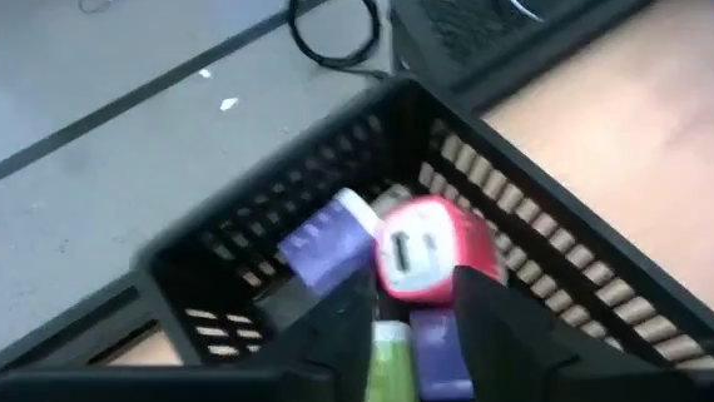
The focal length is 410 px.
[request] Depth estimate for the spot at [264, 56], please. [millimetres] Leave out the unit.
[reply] 819
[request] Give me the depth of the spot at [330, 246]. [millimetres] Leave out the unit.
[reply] 133
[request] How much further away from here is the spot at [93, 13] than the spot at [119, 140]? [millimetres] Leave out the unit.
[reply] 194
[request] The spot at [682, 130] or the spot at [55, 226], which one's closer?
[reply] spot at [682, 130]
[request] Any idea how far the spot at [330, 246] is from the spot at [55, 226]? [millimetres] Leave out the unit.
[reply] 774
